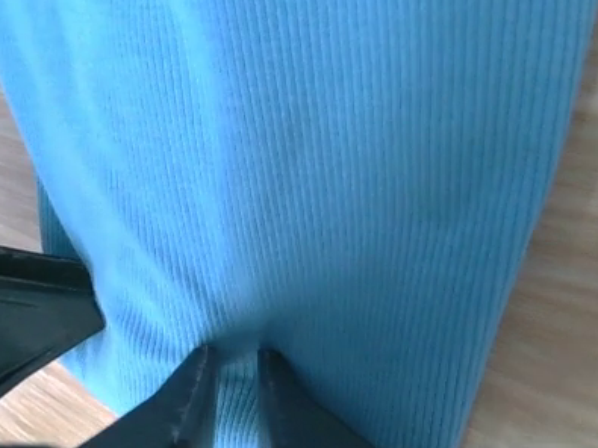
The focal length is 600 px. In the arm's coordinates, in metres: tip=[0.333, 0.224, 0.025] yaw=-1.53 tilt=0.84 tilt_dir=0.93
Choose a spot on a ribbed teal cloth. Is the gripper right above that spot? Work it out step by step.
Ribbed teal cloth: pixel (294, 130)
Going straight down, the gripper lands at: (238, 358)
Error right in the image ≈ 0.013 m
Error up in the image ≈ 0.058 m
Image right, in the arm's axes = (cos(yaw), sin(yaw)) = (cos(-1.53), sin(-1.53)) = (0.041, -0.999)
Image up, in the arm's axes = (-sin(yaw), cos(yaw)) = (0.999, 0.041)
Move = error right × image right + error up × image up = 0.013 × (0.041, -0.999) + 0.058 × (0.999, 0.041) = (0.058, -0.011) m
Goal = tip + move = (0.333, 0.224) + (0.058, -0.011) = (0.391, 0.213) m
Distance to move = √(0.058² + (-0.011)²) = 0.059 m
Lined up (within 0.02 m)? 0.059 ≥ 0.02, so no
